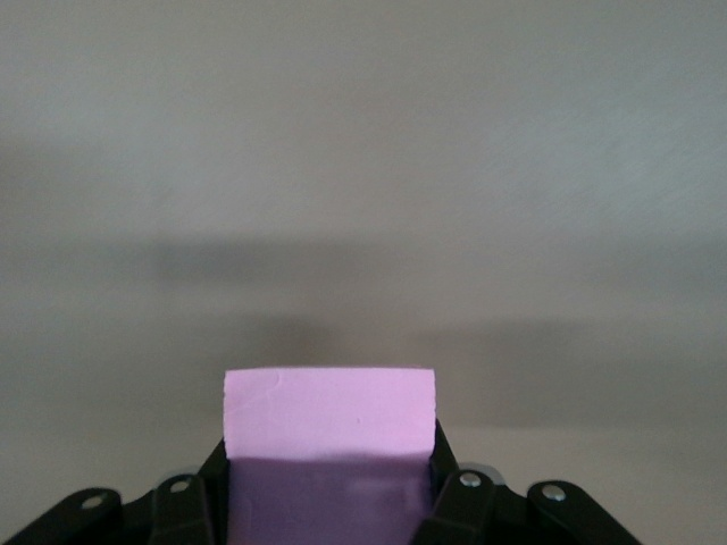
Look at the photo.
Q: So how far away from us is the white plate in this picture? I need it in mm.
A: not in this picture
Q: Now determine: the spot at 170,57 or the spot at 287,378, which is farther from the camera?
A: spot at 170,57
